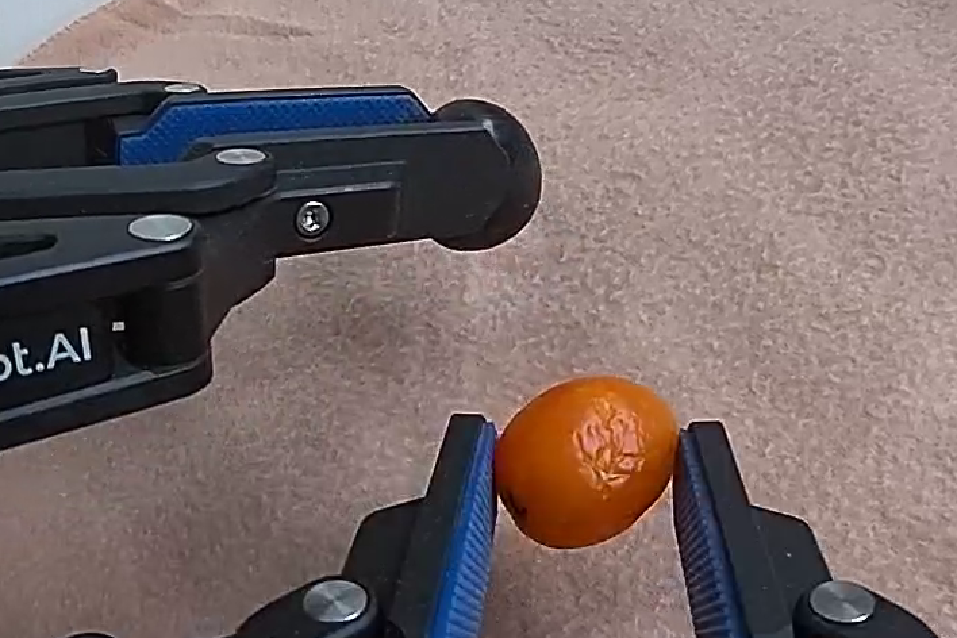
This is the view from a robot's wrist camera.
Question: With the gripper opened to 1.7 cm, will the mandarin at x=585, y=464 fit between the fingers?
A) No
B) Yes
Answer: A) No

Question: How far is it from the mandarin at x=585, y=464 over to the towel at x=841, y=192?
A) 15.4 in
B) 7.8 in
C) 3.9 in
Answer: C) 3.9 in

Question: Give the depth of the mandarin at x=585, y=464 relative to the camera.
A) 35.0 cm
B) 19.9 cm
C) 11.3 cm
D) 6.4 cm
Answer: C) 11.3 cm

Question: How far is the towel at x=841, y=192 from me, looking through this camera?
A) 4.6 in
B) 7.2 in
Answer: B) 7.2 in

